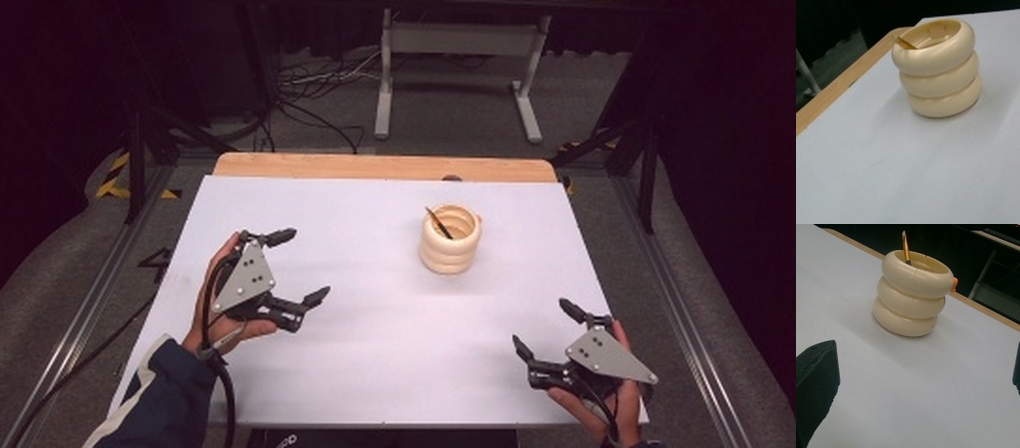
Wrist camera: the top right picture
Query: Using depth, how far is the holder at (937,68) from the spot at (872,191)?
Result: 15.6 cm
Query: Which is at a greater distance from the camera, the spot at (883,59) or the spot at (932,103)?
Result: the spot at (883,59)
Query: the depth at the holder at (937,68)?
Result: 31.4 cm
Query: In this picture, how far from the camera is the spot at (872,191)?
Result: 30.3 cm
